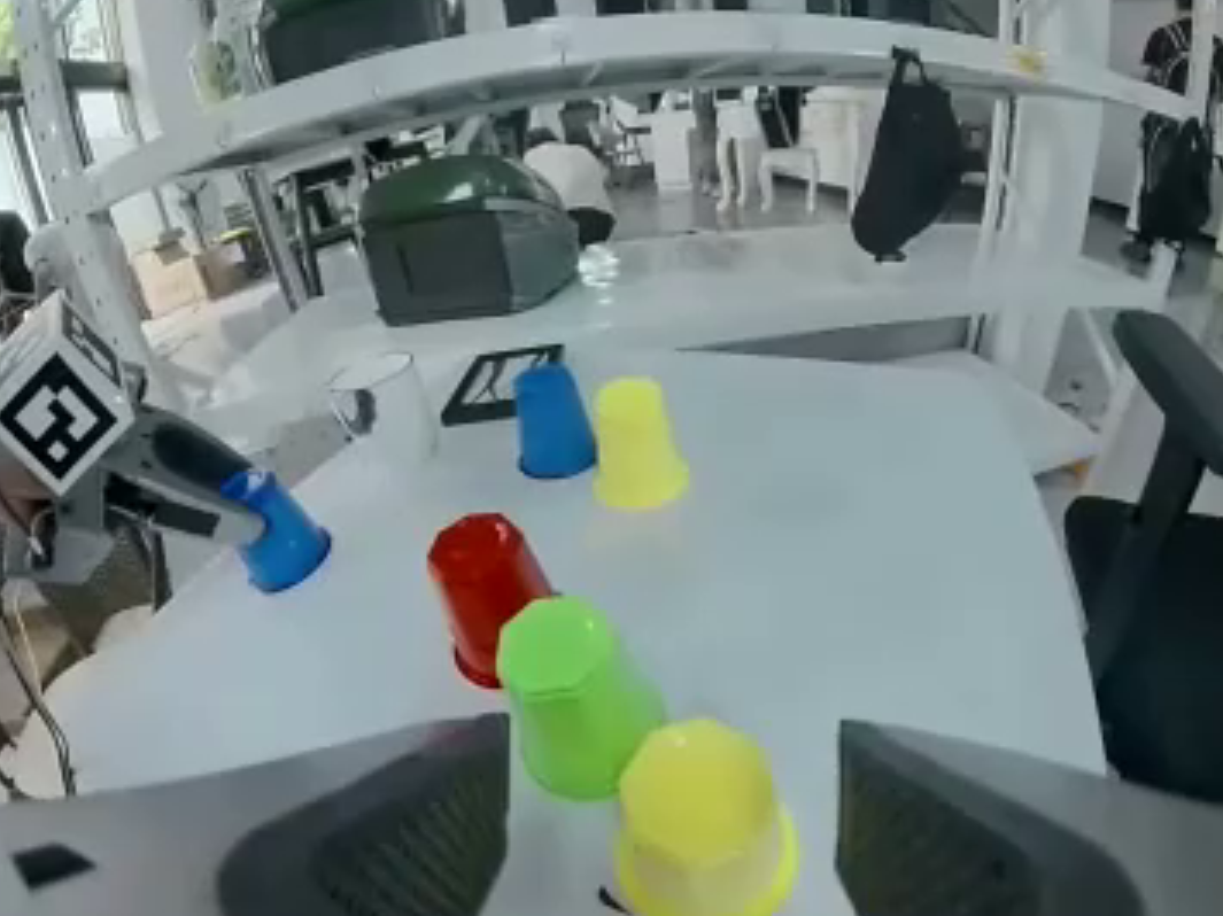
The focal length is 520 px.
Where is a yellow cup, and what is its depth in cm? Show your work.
Position in the image: (642, 470)
Opposite edges: (637, 379), (643, 506)
Size in pixels = √((643 - 637)² + (506 - 379)²) = 127 px
Actual size ≈ 9.2 cm
Depth = focal length × actual size / size in pixels = 520 × 9.2 / 127 = 37.7 cm
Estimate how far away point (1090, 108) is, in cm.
106.7
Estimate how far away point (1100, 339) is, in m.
1.146
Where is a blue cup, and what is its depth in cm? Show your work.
Position in the image: (549, 414)
Opposite edges: (548, 367), (560, 476)
Size in pixels = √((560 - 548)² + (476 - 367)²) = 110 px
Actual size ≈ 8.8 cm
Depth = focal length × actual size / size in pixels = 520 × 8.8 / 110 = 41.6 cm
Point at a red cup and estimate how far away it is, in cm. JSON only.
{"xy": [480, 566], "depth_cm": 23.6}
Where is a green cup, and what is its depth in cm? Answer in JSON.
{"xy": [580, 700], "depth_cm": 18.4}
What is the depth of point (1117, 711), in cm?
41.2
